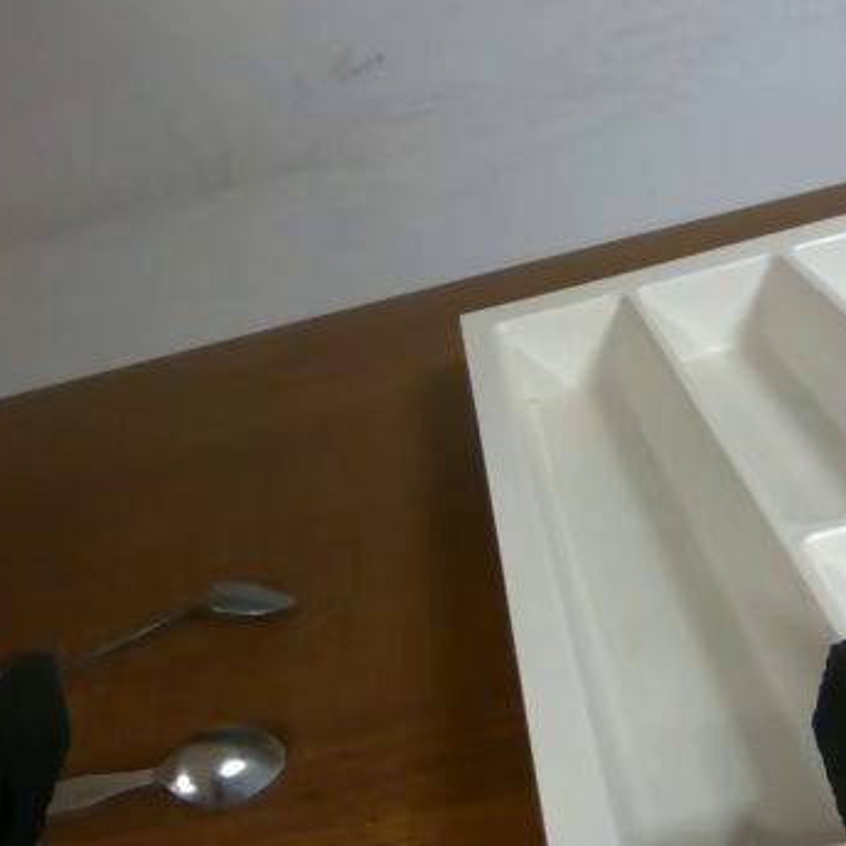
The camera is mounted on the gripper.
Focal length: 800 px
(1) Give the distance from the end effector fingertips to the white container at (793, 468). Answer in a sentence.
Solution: The straight-line distance between the gripper tips and the white container at (793, 468) is 30.6 cm.
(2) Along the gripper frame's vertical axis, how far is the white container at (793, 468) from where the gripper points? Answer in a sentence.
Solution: The up/down move of the end effector in its own frame that lines it up with the white container at (793, 468) is 11.1 cm down.
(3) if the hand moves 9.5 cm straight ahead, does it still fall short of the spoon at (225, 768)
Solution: Yes
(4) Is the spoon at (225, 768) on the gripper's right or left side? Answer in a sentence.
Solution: Relative to the end effector, the spoon at (225, 768) falls on the left.
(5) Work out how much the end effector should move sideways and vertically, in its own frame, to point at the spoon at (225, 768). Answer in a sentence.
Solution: The in-plane displacement from the gripper axis to the spoon at (225, 768) amounts to 7.9 cm left and 16.7 cm down.
